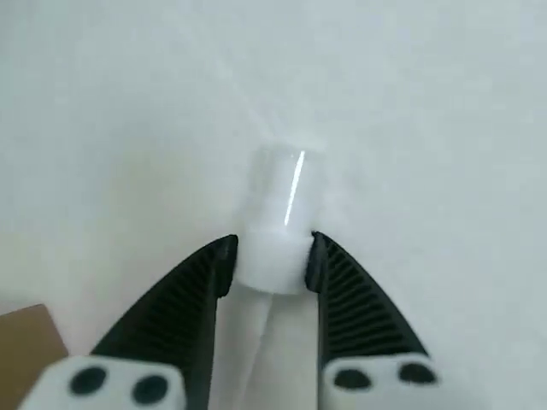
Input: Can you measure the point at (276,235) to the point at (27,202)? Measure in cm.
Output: About 13.5 cm
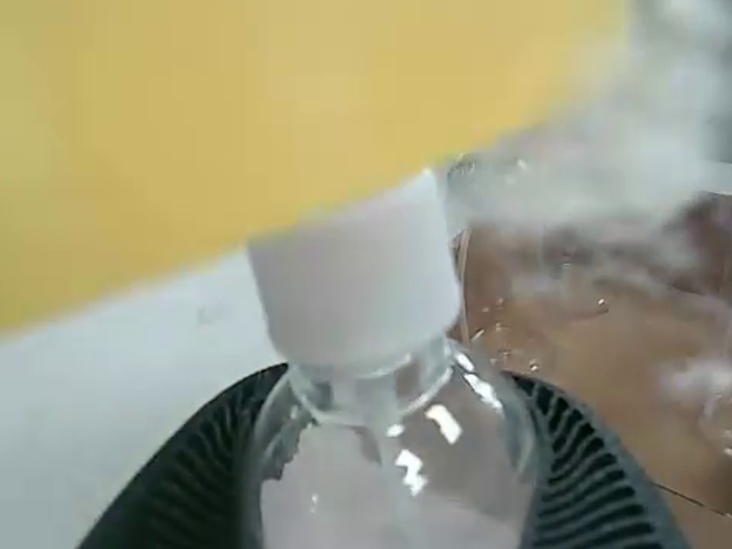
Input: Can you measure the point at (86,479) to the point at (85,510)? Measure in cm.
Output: About 1.6 cm
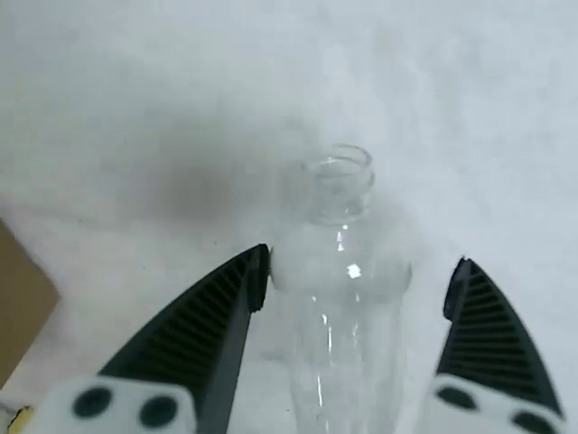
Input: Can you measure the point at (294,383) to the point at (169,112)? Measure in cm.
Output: About 12.9 cm
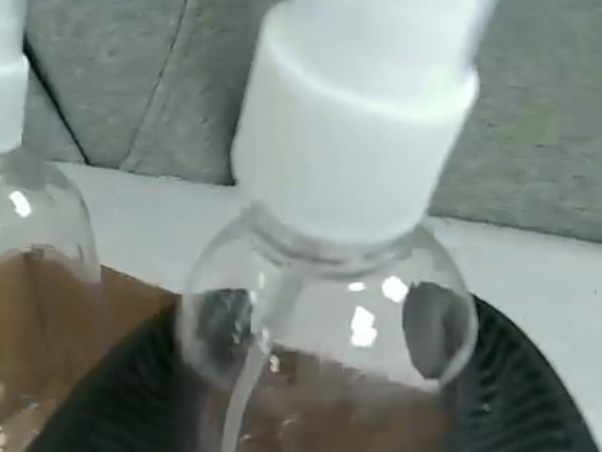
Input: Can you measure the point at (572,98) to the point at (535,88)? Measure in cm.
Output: About 1.8 cm
